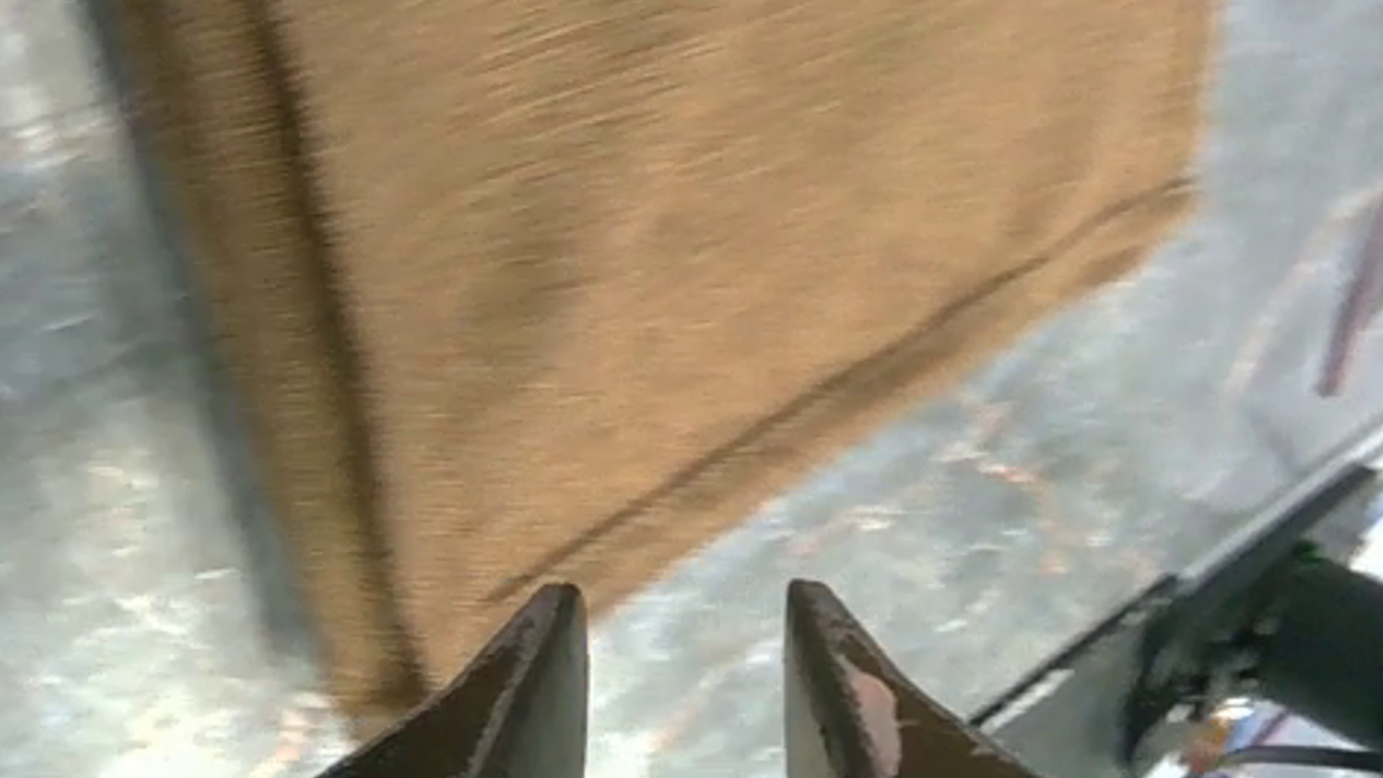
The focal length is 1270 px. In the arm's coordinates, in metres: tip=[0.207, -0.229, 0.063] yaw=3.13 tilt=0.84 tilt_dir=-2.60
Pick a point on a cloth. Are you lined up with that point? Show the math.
Cloth: pixel (662, 48)
Where the gripper would land if lowered vertically: (427, 454)
Offset right in the picture ≈ 0.046 m
Offset up in the picture ≈ 0.051 m
Picture right, in the arm's axes = (cos(yaw), sin(yaw)) = (cos(3.13), sin(3.13)) = (-1.000, 0.012)
Picture up, in the arm's axes = (-sin(yaw), cos(yaw)) = (-0.012, -1.000)
Move = offset right × picture right + offset up × picture up = 0.046 × (-1.000, 0.012) + 0.051 × (-0.012, -1.000) = (-0.047, -0.050) m
Goal = tip + move = (0.207, -0.229) + (-0.047, -0.050) = (0.160, -0.279) m
Length of the move = √((-0.047)² + (-0.050)²) = 0.069 m
Lined up (within 0.02 m)? 0.069 ≥ 0.02, so no
